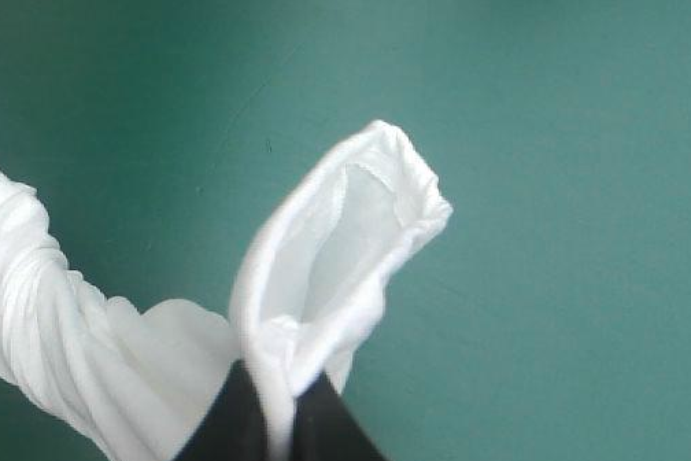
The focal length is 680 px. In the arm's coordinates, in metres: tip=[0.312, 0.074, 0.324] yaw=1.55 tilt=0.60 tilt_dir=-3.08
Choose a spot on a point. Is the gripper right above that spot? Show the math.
Point: pixel (274, 391)
Going straight down, the gripper lands at: (292, 400)
Offset right in the image: about 0.001 m
Offset up in the image: about 0.002 m
Image right, in the arm's axes = (cos(yaw), sin(yaw)) = (cos(1.55), sin(1.55)) = (0.021, 1.000)
Image up, in the arm's axes = (-sin(yaw), cos(yaw)) = (-1.000, 0.021)
Move = offset right * image right + offset up * image up = 0.001 * (0.021, 1.000) + 0.002 * (-1.000, 0.021) = (-0.002, 0.001) m
Goal = tip + move = (0.312, 0.074) + (-0.002, 0.001) = (0.310, 0.075) m
Length of the move = sqrt((-0.002)^2 + 0.001^2) = 0.002 m
Lined up (within 0.02 m)? 0.002 < 0.02, so yes
